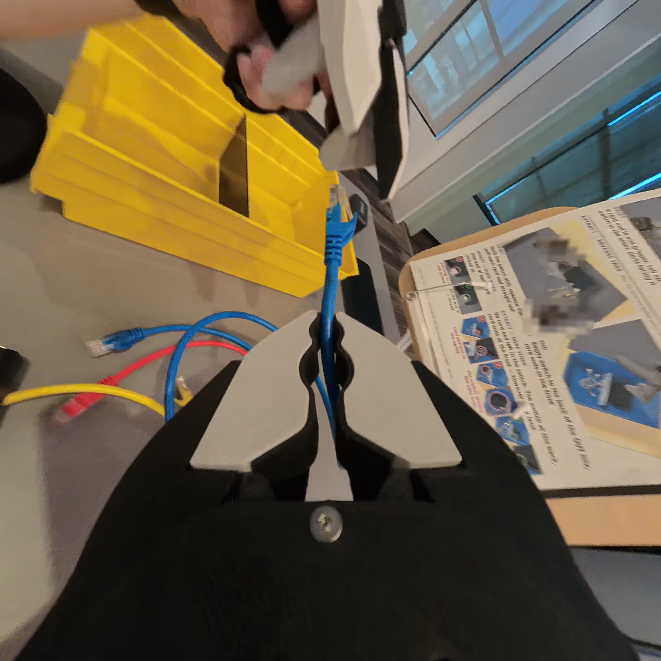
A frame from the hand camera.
Looking at the point at (192, 527) and the point at (516, 85), what sits nearer the lens is the point at (192, 527).
In the real scene, the point at (610, 476) and the point at (384, 10) are separated by 38 cm, point to point.
Measured point to point, the point at (192, 527) and the point at (344, 193) are 13 cm apart.
